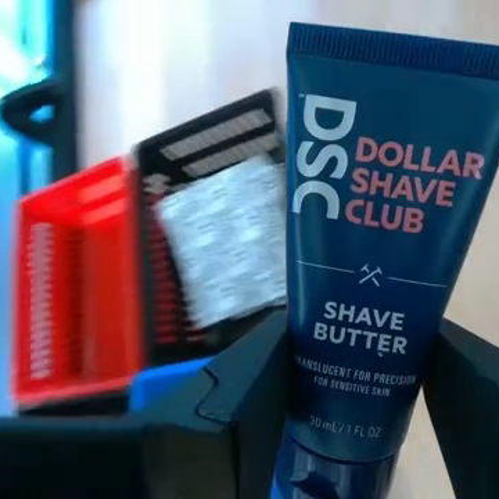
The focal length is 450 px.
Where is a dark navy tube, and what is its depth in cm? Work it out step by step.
Location: (384, 237)
Edges: (406, 430), (411, 35)
Apparent size = √((411 - 406)² + (430 - 35)²) = 395 px
Real size ≈ 7.7 cm
Distance = focal length × real size / apparent size = 450 × 7.7 / 395 = 8.8 cm
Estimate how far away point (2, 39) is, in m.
2.03
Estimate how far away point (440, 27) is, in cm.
29.1
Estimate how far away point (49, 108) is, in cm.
41.7
